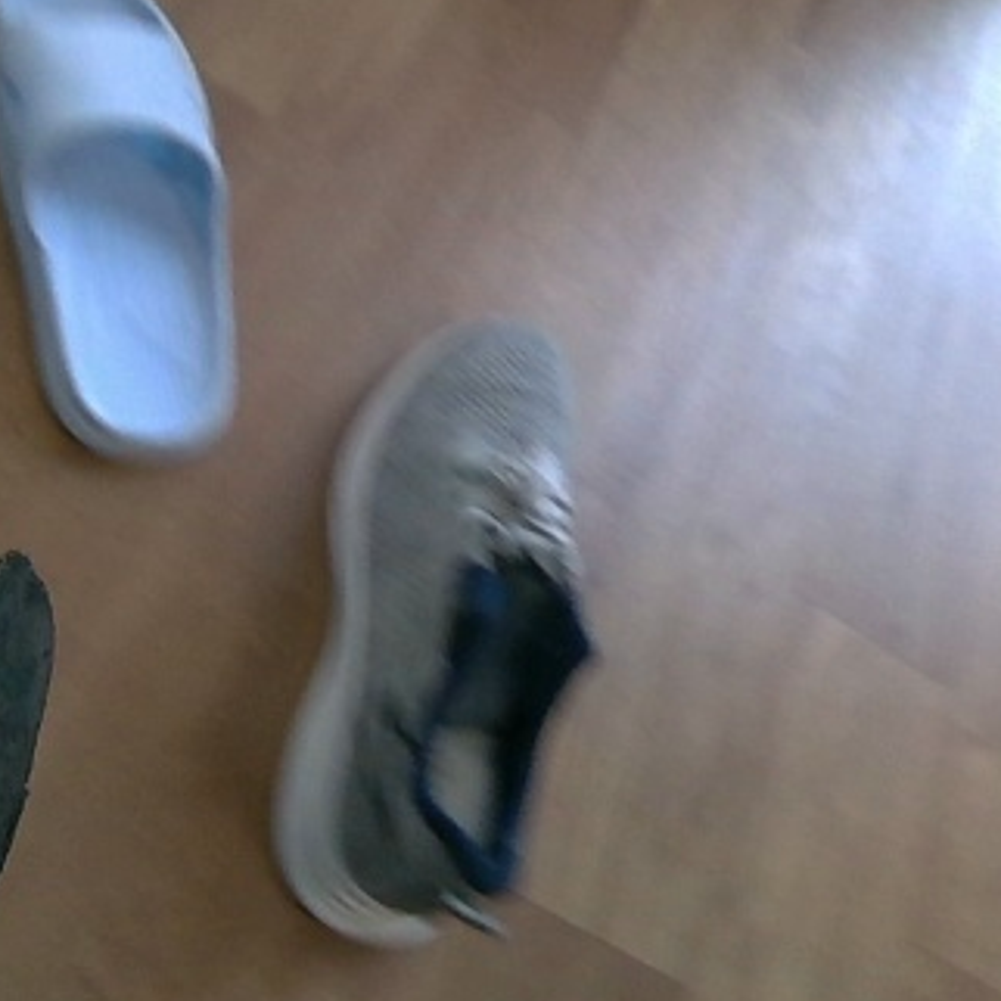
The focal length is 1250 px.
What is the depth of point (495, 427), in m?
0.513
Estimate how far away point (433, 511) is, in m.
0.502
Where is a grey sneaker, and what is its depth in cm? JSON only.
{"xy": [455, 638], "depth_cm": 46.0}
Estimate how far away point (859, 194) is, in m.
0.747
